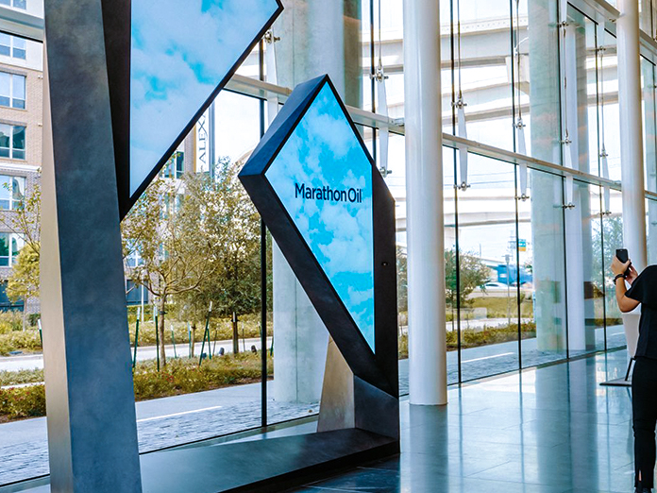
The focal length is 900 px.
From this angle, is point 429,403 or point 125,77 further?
point 429,403

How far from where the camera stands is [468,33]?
12.0 m

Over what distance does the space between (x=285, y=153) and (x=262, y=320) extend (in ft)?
10.3

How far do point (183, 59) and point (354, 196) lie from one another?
187 centimetres

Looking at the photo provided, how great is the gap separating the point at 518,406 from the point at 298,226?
425 cm

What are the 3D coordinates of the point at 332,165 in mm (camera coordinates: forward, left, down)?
(6385, -31, -574)

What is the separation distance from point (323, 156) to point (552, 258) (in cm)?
928

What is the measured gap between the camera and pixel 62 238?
15.8 feet

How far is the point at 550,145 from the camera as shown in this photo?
14.6m

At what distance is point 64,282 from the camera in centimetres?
480

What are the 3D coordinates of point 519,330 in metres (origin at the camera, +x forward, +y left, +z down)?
(13.40, -2.86, 1.25)

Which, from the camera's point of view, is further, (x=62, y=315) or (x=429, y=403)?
(x=429, y=403)

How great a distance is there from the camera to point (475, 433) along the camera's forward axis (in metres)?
7.64

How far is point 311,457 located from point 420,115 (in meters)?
4.48

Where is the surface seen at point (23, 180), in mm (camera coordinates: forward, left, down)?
(6534, 2171, -470)

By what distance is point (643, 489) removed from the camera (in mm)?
4932

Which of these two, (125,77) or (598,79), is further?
(598,79)

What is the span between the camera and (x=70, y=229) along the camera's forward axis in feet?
15.8

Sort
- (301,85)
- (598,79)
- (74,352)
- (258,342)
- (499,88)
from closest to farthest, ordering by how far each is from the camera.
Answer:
(74,352) → (301,85) → (258,342) → (499,88) → (598,79)

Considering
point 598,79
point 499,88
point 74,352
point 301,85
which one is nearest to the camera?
point 74,352

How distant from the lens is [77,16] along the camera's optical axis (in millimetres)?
4815

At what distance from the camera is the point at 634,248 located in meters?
15.5

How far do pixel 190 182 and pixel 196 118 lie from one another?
2600 millimetres
